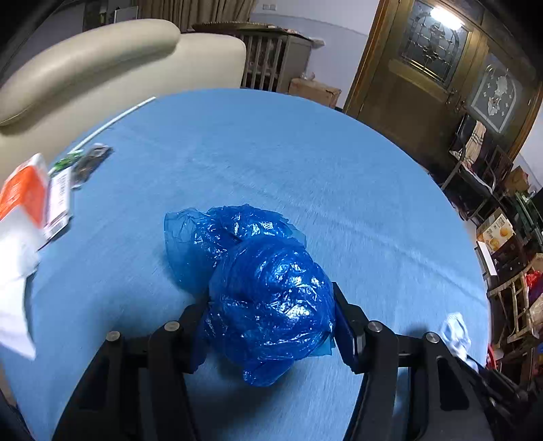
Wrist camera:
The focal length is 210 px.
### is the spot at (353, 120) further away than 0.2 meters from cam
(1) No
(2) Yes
2

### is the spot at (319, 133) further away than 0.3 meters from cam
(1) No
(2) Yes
2

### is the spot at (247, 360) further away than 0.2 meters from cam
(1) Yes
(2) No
2

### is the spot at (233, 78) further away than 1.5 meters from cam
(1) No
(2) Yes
1

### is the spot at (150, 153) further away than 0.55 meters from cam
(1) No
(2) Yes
1

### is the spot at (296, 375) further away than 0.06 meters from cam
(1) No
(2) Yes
2

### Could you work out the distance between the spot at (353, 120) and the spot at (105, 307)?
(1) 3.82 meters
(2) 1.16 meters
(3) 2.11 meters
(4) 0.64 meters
4

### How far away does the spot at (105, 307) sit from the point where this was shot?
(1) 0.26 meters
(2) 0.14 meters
2

